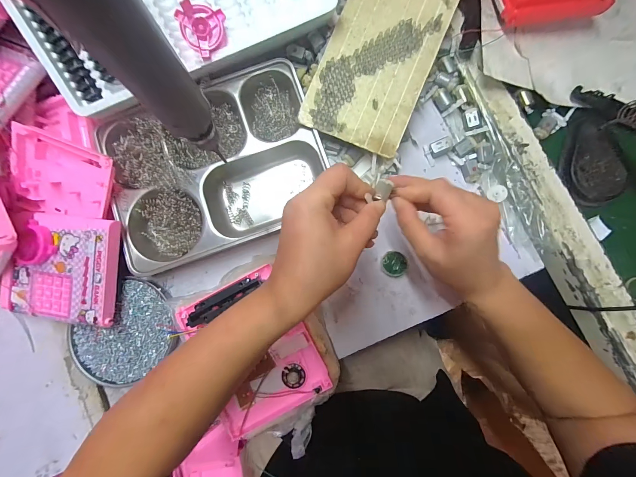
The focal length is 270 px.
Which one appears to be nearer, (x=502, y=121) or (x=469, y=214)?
(x=469, y=214)

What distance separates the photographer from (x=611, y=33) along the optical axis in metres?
0.382

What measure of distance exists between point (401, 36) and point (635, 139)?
0.334m

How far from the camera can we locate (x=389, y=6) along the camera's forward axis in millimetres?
361

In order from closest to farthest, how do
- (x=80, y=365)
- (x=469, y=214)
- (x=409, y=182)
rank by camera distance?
(x=469, y=214) < (x=409, y=182) < (x=80, y=365)

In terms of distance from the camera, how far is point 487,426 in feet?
2.545

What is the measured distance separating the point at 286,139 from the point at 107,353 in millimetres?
360

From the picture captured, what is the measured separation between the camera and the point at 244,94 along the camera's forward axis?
1.273 feet

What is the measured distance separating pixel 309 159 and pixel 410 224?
17.7cm

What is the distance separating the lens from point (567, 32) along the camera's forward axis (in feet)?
1.254

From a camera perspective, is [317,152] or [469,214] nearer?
[469,214]

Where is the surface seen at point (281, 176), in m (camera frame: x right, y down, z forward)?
(-0.052, -0.088, 0.391)

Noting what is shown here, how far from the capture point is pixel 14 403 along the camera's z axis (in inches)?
14.43

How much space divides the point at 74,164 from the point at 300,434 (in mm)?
448

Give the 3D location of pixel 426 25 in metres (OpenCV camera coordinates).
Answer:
(0.139, -0.273, 0.353)

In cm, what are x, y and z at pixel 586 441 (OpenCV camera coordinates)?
(24.9, 18.8, 25.5)

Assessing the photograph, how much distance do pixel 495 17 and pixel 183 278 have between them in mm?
552

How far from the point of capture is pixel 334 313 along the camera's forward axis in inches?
14.39

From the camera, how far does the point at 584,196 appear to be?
35.3 cm

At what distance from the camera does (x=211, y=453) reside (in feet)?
2.231

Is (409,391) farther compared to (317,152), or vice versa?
(409,391)

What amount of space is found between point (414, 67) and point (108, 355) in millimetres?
541

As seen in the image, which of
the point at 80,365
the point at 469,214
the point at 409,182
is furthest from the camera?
the point at 80,365
